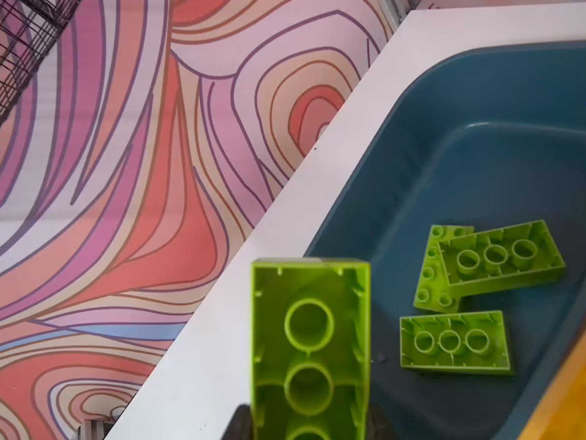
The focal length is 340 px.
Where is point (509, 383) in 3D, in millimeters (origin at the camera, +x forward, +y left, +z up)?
(191, -128, -90)

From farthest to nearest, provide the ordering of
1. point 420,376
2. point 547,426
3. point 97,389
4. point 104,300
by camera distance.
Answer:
point 97,389 > point 104,300 > point 420,376 > point 547,426

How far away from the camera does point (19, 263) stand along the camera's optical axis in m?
0.387

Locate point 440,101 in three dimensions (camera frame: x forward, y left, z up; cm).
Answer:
(27.8, -12.2, 9.1)

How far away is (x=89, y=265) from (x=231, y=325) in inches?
7.76

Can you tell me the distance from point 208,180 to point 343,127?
18.9cm

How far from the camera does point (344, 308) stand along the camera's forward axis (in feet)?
0.290

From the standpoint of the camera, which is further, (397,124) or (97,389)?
(97,389)

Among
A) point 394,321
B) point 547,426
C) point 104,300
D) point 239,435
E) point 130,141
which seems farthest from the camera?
point 104,300

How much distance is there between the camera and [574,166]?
0.733ft

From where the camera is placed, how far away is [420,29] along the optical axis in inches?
15.94

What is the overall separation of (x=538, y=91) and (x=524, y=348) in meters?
0.164

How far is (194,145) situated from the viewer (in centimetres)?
42.8

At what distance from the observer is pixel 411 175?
295mm

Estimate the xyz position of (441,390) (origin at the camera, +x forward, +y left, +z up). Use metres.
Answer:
(0.213, -0.097, -0.105)

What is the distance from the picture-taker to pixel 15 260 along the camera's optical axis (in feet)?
1.260

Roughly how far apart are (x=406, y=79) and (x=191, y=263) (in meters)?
0.363

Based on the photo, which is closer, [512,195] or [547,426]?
[547,426]

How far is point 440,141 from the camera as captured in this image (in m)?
0.297

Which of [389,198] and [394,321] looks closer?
[394,321]

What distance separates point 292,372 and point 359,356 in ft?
0.058

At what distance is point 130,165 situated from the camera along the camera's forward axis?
1.320 ft
